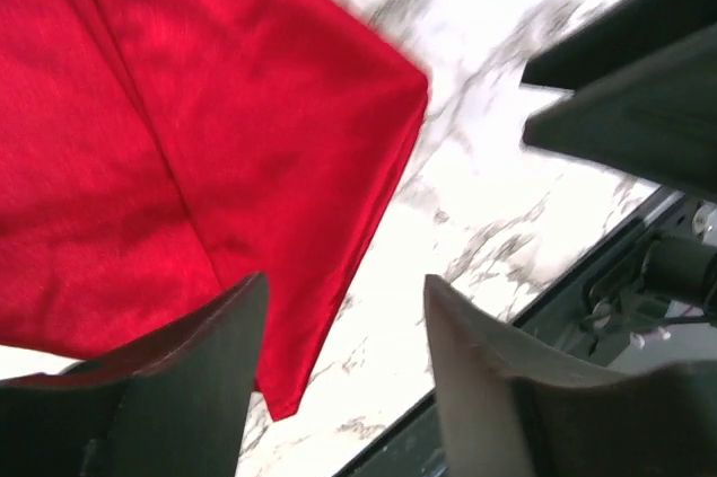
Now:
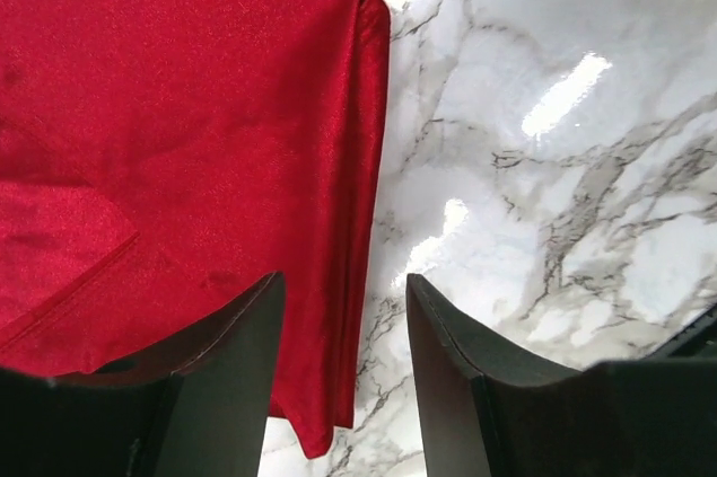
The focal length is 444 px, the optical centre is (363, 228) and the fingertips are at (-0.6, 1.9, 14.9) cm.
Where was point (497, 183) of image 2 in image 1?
[432, 229]
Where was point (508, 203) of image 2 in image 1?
[435, 243]
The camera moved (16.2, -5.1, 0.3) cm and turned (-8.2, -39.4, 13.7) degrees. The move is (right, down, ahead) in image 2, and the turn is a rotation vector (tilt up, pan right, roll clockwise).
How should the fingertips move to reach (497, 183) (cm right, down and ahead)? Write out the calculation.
Match in image 1: (432, 229)
Lens distortion: small
With the camera's turn undone = (432, 229) rotated by (8.2, 39.4, -13.7) degrees = (848, 72)
Disparity in x = 848 - 497 = 351 px
Pixels from centre = 848 - 363 = 485 px
Depth = (focal length × move right - pixels from centre × move ahead) / disparity = (444 × 16.2 - 485 × 0.3) / 351 = (7192.8 - 145.5) / 351 = 7047.3 / 351 = 20.1 cm
Right of the camera = (x - centre x) × depth / focal length = (497 - 363) × 20.1 / 444 = 6.1 cm
Down from the camera = (y - centre y) × depth / focal length = (183 - 228) × 20.1 / 444 = -2.0 cm
From the fingertips = (right, down, depth) - fingertips = (6.1, -2.0, 20.1) - (-0.6, 1.9, 14.9) = (6.7, -3.9, 5.2) cm
Between the fingers? no
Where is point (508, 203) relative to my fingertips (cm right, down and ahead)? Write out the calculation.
Match in image 1: (435, 243)
Lens distortion: small
With the camera's turn undone = (435, 243) rotated by (8.2, 39.4, -13.7) degrees = (859, 91)
Disparity in x = 859 - 508 = 351 px
Pixels from centre = 859 - 363 = 496 px
Depth = (focal length × move right - pixels from centre × move ahead) / disparity = (444 × 16.2 - 496 × 0.3) / 351 = (7192.8 - 148.8) / 351 = 7044 / 351 = 20.1 cm
Right of the camera = (x - centre x) × depth / focal length = (508 - 363) × 20.1 / 444 = 6.6 cm
Down from the camera = (y - centre y) × depth / focal length = (203 - 228) × 20.1 / 444 = -1.1 cm
From the fingertips = (right, down, depth) - fingertips = (6.6, -1.1, 20.1) - (-0.6, 1.9, 14.9) = (7.2, -3.0, 5.2) cm
Between the fingers? no
